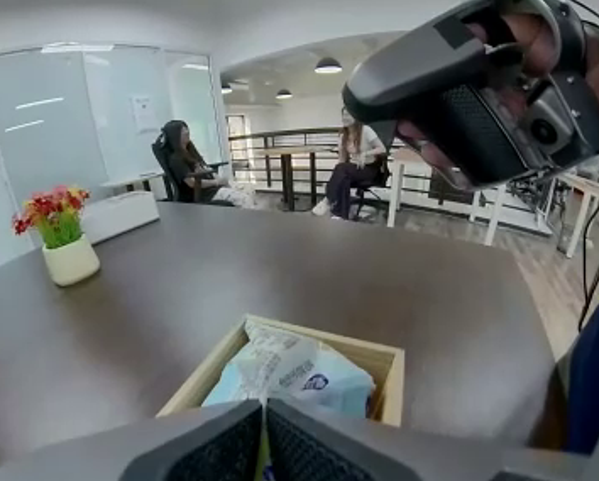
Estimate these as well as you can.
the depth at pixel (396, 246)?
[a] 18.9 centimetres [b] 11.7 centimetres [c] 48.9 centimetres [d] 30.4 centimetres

[c]

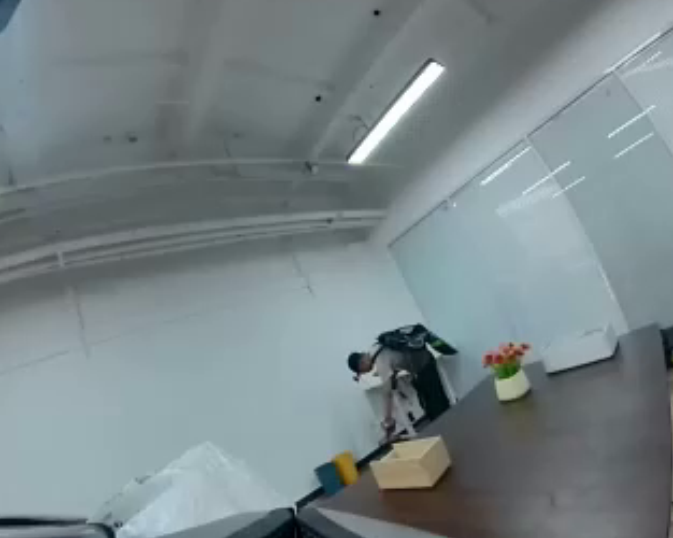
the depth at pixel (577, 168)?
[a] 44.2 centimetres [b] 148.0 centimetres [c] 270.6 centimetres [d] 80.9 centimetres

[c]

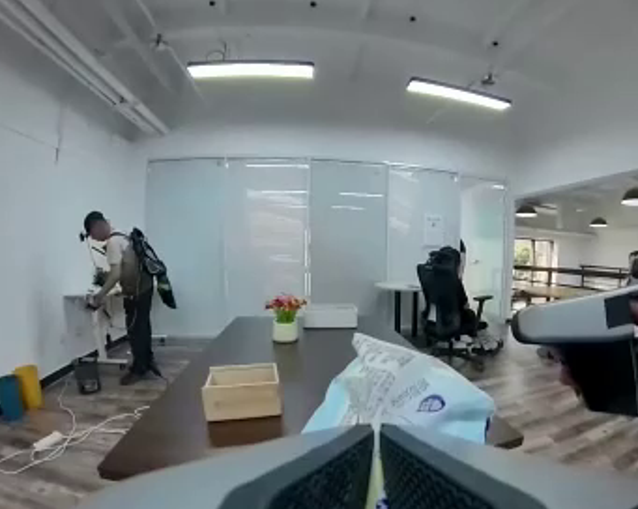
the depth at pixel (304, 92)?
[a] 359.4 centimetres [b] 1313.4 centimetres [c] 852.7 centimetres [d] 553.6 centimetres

[a]

